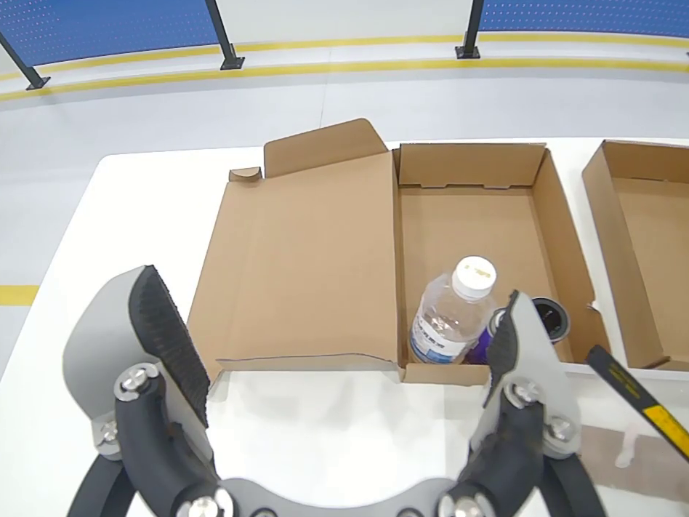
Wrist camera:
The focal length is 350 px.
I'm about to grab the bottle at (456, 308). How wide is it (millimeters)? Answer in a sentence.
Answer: For the bottle at (456, 308), the width is 59 millimeters.
